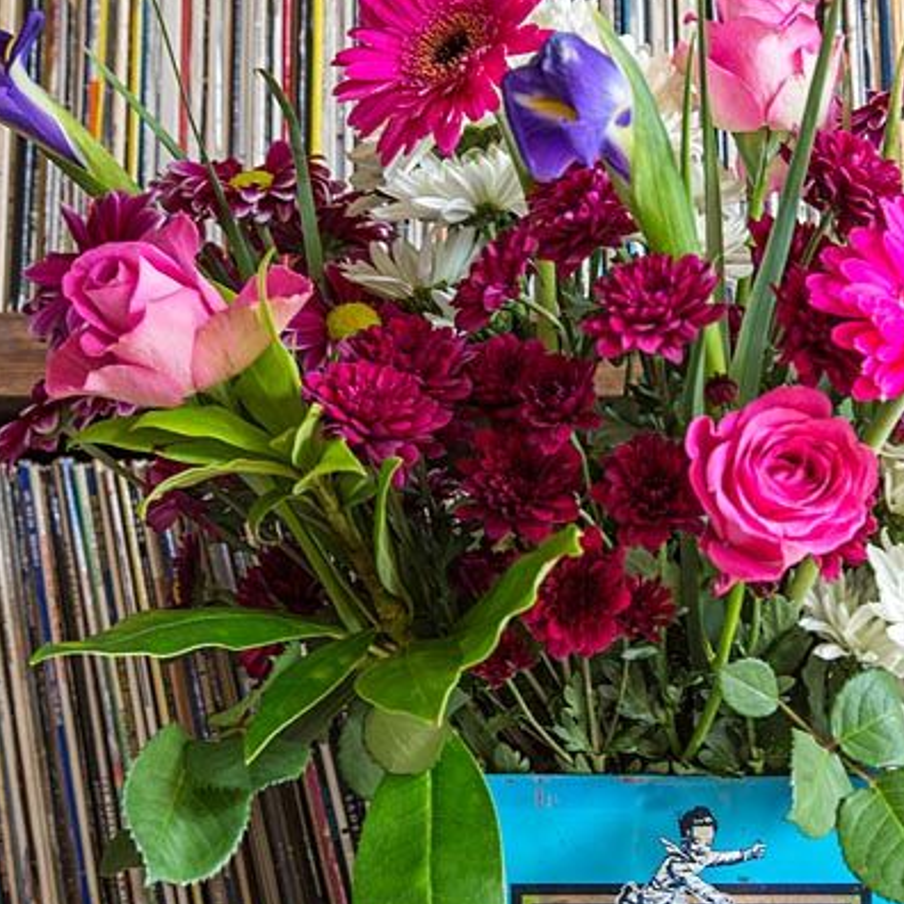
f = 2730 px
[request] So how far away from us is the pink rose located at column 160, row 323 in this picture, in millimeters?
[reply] around 813 mm
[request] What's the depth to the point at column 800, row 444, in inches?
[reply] around 32.1 in
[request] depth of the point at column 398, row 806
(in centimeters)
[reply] around 86.0 cm
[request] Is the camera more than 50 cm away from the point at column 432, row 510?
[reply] yes
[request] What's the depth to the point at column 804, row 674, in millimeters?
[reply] around 901 mm
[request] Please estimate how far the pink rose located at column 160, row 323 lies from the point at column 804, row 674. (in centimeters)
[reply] around 24.2 cm
